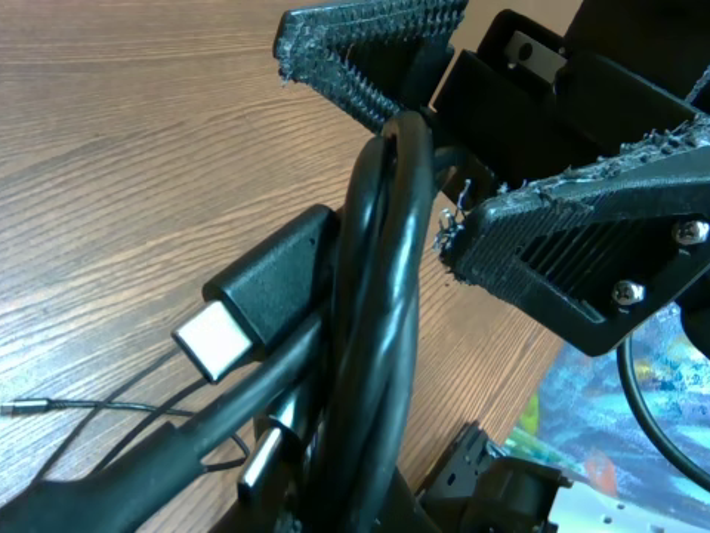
(1) When you look at this picture and think about how far things are from the camera, which would you say is nearer, the surface at 611,305 or the surface at 580,403? Return JSON.
Solution: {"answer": "surface at 611,305"}
(2) Quick one: depth of the surface at 633,289? [metres] Return JSON.
Solution: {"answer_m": 0.13}
(3) So how far away from us is the surface at 222,111 in this picture? [metres] Return JSON.
Solution: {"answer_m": 0.59}
